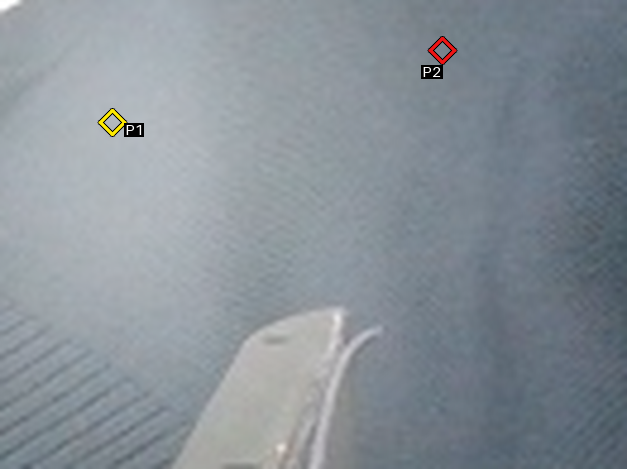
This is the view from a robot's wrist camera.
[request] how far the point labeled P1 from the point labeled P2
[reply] Roughly 8.2 cm.
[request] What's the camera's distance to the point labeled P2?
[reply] Roughly 26.1 cm.
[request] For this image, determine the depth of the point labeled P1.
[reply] Roughly 23.1 cm.
